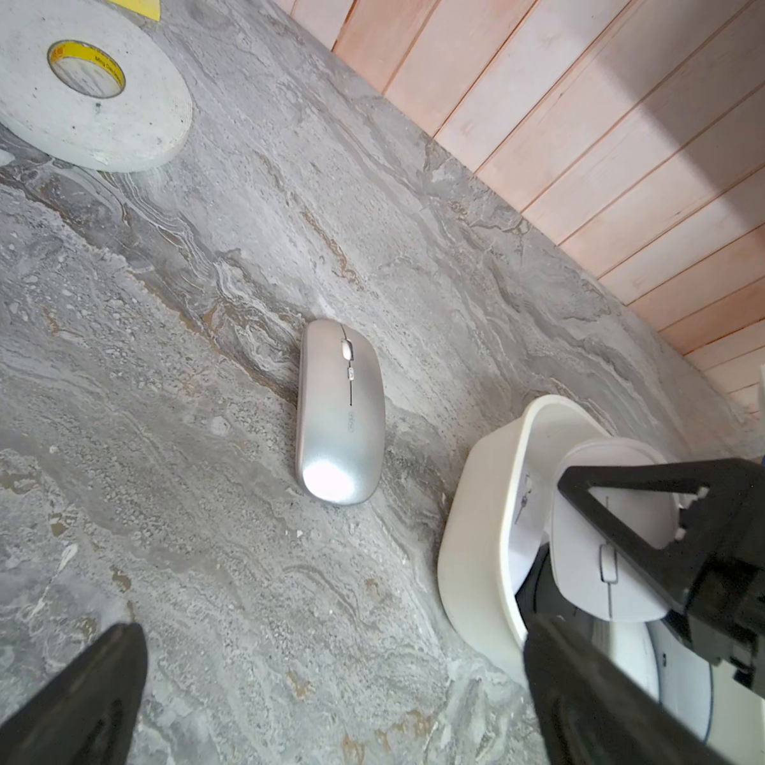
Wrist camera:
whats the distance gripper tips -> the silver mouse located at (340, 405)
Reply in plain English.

Around 15.6 centimetres to the silver mouse located at (340, 405).

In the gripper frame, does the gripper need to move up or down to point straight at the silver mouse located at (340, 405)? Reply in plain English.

In the gripper's own frame, the vertical direction toward the silver mouse located at (340, 405) is down.

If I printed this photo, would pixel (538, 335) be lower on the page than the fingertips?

No.

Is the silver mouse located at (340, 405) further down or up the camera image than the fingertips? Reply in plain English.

The silver mouse located at (340, 405) is further up in the camera image.

